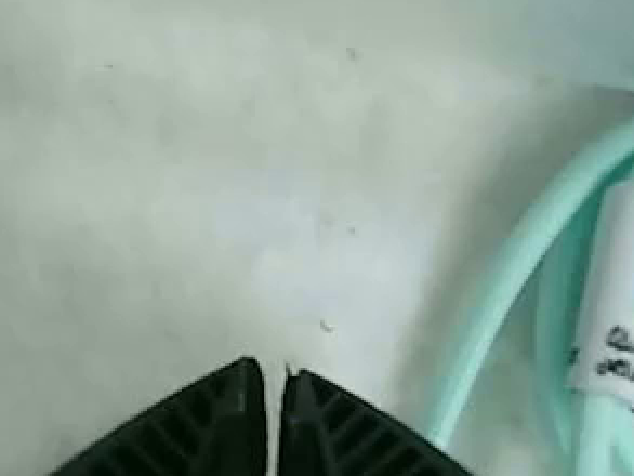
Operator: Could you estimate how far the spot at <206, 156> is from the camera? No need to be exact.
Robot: Relative to the camera, the spot at <206, 156> sits at a depth of 163 mm.
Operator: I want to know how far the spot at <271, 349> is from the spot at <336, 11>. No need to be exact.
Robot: The spot at <271, 349> and the spot at <336, 11> are 57 mm apart.
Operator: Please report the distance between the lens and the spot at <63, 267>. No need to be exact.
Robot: The camera is separated from the spot at <63, 267> by 159 mm.
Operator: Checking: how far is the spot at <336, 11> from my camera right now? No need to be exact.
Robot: The spot at <336, 11> sits 162 mm from the camera.
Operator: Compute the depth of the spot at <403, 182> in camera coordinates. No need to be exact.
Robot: From where the picture was taken, the spot at <403, 182> is about 167 mm away.
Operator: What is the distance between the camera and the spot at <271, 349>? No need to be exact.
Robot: The estimated depth of the spot at <271, 349> from the camera is 162 mm.
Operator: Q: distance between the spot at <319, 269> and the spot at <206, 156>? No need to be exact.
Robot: The direct distance between the spot at <319, 269> and the spot at <206, 156> works out to 27 mm.
